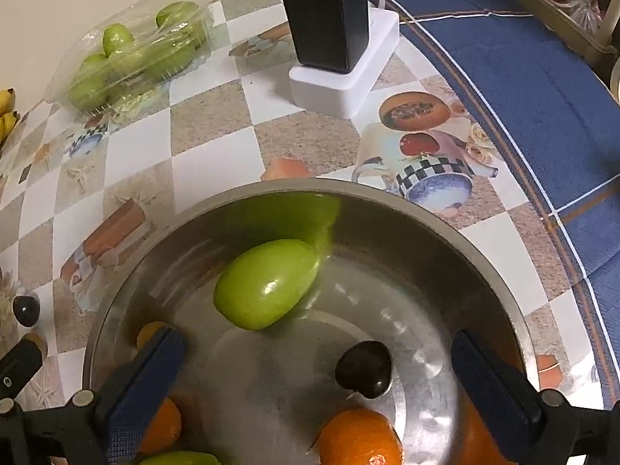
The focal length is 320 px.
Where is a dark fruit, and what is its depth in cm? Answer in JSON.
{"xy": [363, 368], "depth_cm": 13.1}
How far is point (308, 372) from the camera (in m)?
0.152
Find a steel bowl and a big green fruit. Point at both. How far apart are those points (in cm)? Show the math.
Steel bowl: at (400, 279), depth: about 15.8 cm
Big green fruit: at (265, 281), depth: about 14.1 cm
Difference across the image: about 6.6 cm
Depth difference = 15.8 - 14.1 = 1.7 cm
Total distance = sqrt(difference across the image^2 + depth difference^2) = sqrt(6.6^2 + 1.7^2) = 6.8 cm
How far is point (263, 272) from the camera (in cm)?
14.2
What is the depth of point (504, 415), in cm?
6.5
